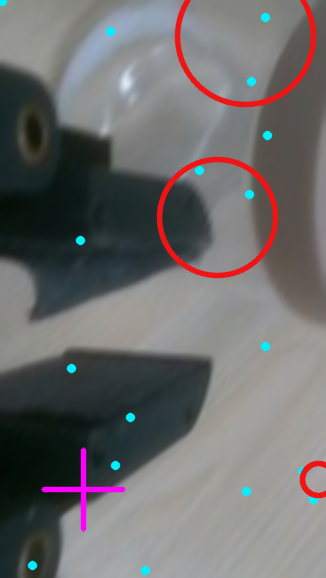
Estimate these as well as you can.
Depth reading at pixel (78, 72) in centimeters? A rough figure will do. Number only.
19
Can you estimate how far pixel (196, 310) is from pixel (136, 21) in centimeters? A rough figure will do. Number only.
10
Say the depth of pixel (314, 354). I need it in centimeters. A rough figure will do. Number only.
31
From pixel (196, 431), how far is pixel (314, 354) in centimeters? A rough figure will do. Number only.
7
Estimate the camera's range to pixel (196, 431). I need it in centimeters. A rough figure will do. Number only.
27
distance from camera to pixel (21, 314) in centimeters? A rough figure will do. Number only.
21
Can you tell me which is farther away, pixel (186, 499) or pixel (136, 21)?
pixel (186, 499)
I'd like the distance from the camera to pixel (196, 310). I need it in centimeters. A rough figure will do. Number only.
25
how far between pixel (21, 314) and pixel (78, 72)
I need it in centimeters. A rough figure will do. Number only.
7
